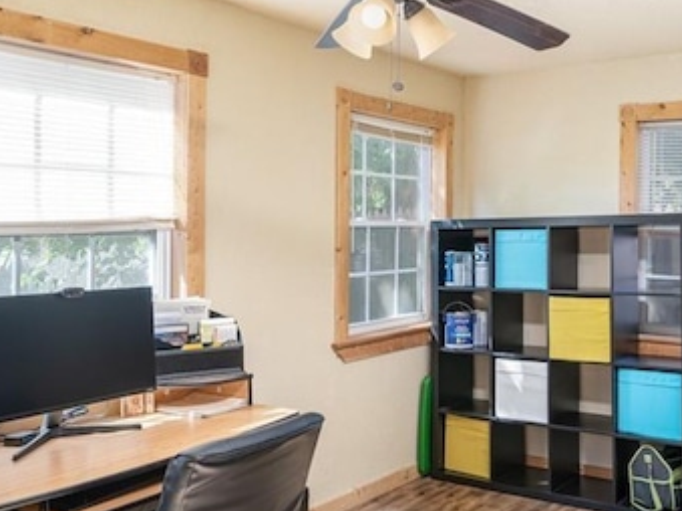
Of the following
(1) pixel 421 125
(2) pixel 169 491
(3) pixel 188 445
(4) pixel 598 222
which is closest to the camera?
(2) pixel 169 491

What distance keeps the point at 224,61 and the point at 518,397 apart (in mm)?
2447

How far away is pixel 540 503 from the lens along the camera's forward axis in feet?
13.6

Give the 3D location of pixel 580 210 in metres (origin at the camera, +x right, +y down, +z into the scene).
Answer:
(1.52, -0.29, 4.60)

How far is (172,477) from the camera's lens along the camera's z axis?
2059 mm

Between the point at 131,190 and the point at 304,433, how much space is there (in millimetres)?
1456

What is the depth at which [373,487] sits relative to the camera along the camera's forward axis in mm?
4366

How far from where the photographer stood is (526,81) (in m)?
4.83

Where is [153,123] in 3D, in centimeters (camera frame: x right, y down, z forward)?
(-78, -56, 334)

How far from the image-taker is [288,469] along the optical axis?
2.30m

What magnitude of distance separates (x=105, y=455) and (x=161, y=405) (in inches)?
28.1

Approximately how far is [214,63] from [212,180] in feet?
1.75

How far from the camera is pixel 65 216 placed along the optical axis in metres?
3.05

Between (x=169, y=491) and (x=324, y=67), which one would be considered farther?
(x=324, y=67)

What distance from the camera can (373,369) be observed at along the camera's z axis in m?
4.38

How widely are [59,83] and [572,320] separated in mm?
2773

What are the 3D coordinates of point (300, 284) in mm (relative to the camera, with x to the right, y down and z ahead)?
(-192, 146, 3919)

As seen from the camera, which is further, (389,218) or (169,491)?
(389,218)

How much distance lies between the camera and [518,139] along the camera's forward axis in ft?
16.0

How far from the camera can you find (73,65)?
306 cm

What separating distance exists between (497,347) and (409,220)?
0.97 metres

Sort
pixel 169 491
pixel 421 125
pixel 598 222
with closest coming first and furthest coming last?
pixel 169 491 → pixel 598 222 → pixel 421 125

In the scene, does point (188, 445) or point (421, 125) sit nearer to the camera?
point (188, 445)
